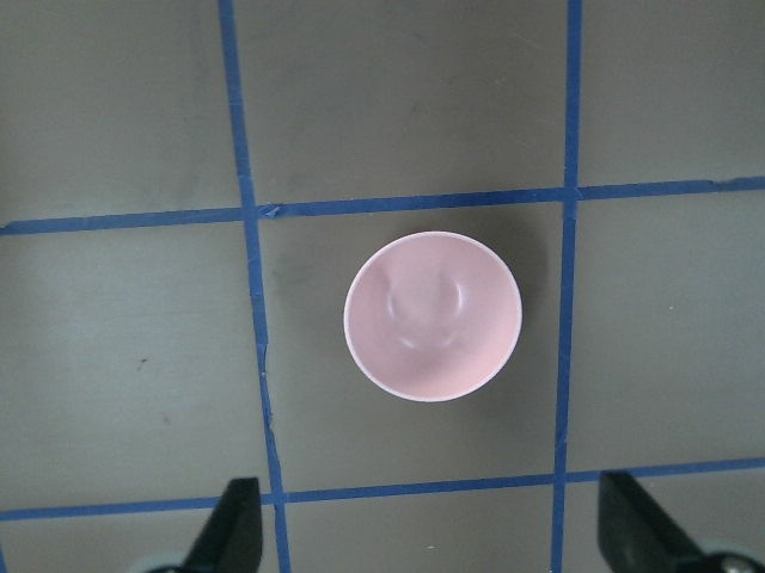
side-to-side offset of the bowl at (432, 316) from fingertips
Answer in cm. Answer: right 2.1 cm
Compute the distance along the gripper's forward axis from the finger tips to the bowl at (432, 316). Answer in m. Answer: 0.262 m
